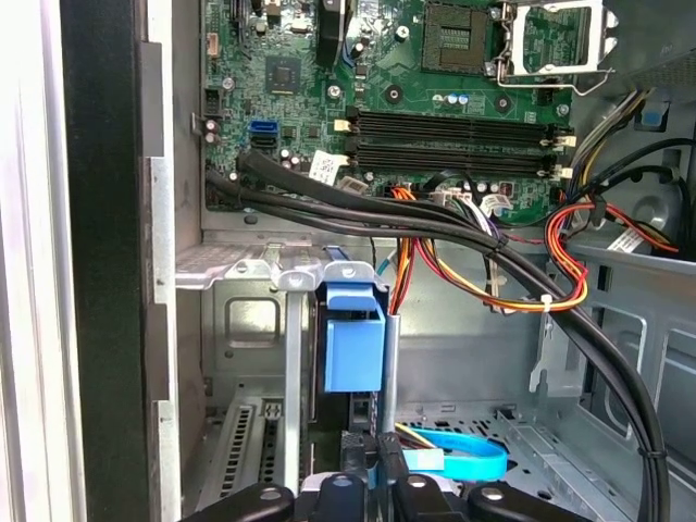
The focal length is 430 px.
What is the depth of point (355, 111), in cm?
26.0
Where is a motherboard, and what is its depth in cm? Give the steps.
Position in the image: (383, 86)
Endpoints: (202, 108), (569, 112)
Size in pixels = √((569 − 202)² + (112 − 108)²) = 367 px
Actual size ≈ 24.3 cm
Distance from the camera = focal length × actual size / size in pixels = 430 × 24.3 / 367 = 28.5 cm
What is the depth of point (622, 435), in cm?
24.6
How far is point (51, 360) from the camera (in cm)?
12.5
